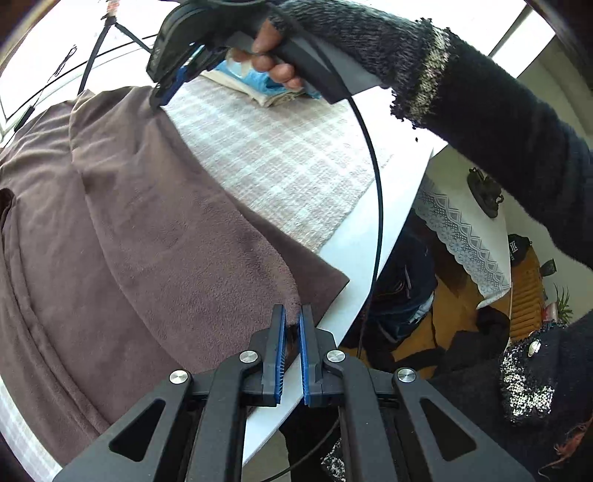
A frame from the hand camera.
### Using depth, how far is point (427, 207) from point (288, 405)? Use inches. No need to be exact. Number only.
29

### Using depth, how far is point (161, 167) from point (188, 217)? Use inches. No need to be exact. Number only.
3

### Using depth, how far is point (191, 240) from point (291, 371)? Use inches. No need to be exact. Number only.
5

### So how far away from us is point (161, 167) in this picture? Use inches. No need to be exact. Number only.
8

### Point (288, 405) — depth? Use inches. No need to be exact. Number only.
6

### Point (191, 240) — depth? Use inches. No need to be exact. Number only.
7

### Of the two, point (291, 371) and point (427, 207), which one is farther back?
point (427, 207)

